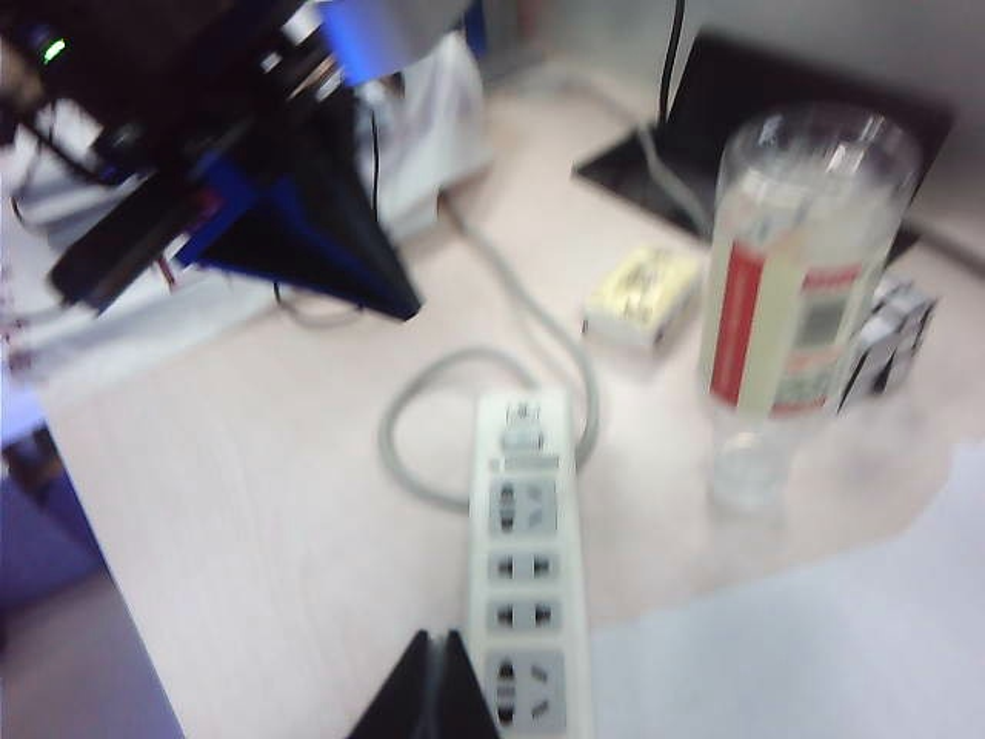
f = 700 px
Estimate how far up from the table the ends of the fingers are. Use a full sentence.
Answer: The fingertips are 25.6 centimeters off the table.
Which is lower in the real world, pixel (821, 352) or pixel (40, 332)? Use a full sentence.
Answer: Of pixel (821, 352) and pixel (40, 332), pixel (40, 332) is lower.
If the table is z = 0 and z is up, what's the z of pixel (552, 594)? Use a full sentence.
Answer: Pixel (552, 594) is 3.9 centimeters above the table.
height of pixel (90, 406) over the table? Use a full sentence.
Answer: Pixel (90, 406) is 0.0 centimeters above the table.
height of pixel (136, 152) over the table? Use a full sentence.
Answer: Pixel (136, 152) is 25.0 centimeters above the table.
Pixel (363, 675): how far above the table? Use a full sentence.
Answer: Relative to the table, the height of pixel (363, 675) is 0.0 centimeters.
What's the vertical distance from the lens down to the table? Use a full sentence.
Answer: The lens's height over the table is 35.0 centimeters.
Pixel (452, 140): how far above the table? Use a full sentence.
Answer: Measured up from the table, pixel (452, 140) is at 5.3 centimeters.
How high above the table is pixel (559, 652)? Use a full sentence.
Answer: Relative to the table, the height of pixel (559, 652) is 3.8 centimeters.
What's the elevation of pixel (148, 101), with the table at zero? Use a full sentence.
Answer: Relative to the table, the height of pixel (148, 101) is 26.3 centimeters.
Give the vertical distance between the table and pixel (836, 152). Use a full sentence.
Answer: Measured up from the table, pixel (836, 152) is at 20.4 centimeters.
